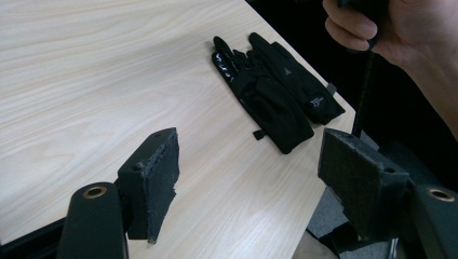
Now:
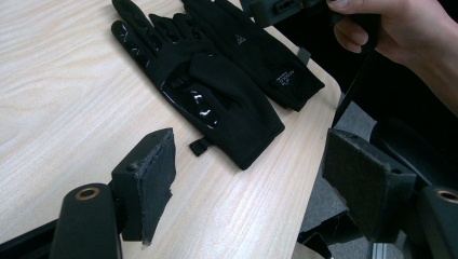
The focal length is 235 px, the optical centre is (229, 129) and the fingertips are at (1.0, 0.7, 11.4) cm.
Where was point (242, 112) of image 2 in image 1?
[286, 118]
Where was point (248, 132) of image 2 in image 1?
[290, 131]
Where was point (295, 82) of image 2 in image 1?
[323, 106]
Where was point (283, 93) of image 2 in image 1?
[314, 111]
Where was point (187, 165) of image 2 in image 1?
[250, 144]
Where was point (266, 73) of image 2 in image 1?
[304, 97]
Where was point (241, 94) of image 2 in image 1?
[286, 106]
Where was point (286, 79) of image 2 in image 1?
[317, 103]
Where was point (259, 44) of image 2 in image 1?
[300, 77]
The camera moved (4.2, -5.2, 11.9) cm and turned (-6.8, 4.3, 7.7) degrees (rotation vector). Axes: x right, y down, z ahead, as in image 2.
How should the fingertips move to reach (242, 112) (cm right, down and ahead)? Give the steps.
Same point in image 1: (286, 118)
Lens distortion: small
With the camera's turn undone = (286, 118) rotated by (6.8, -4.3, -7.7) degrees = (264, 84)
Disparity in y = 84 - 112 = -28 px
Pixels from centre = 84 - 129 = -45 px
Depth = (focal length × move down - pixels from centre × move ahead) / disparity = (235 × (-5.2) - (-45) × 11.9) / (-28) = (-1222 - (-535.5)) / (-28) = -686.5 / (-28) = 24.5 cm
Right of the camera = (x - centre x) × depth / focal length = (242 - 229) × 24.5 / 235 = 1.4 cm
Down from the camera = (y - centre y) × depth / focal length = (112 - 129) × 24.5 / 235 = -1.8 cm
From the fingertips = (right, down, depth) - fingertips = (1.4, -1.8, 24.5) - (1.0, 0.7, 11.4) = (0.4, -2.5, 13.1) cm
Would the fingertips close on that exact spot? no
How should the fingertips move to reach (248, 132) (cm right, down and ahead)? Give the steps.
Same point in image 1: (290, 131)
Lens distortion: small
With the camera's turn undone = (290, 131) rotated by (6.8, -4.3, -7.7) degrees = (270, 96)
Disparity in y = 96 - 132 = -36 px
Pixels from centre = 96 - 129 = -33 px
Depth = (focal length × move down - pixels from centre × move ahead) / disparity = (235 × (-5.2) - (-33) × 11.9) / (-36) = (-1222 - (-392.7)) / (-36) = -829.3 / (-36) = 23.0 cm
Right of the camera = (x - centre x) × depth / focal length = (248 - 229) × 23.0 / 235 = 1.9 cm
Down from the camera = (y - centre y) × depth / focal length = (132 - 129) × 23.0 / 235 = 0.3 cm
From the fingertips = (right, down, depth) - fingertips = (1.9, 0.3, 23.0) - (1.0, 0.7, 11.4) = (0.9, -0.4, 11.6) cm
Would the fingertips close on that exact spot? no
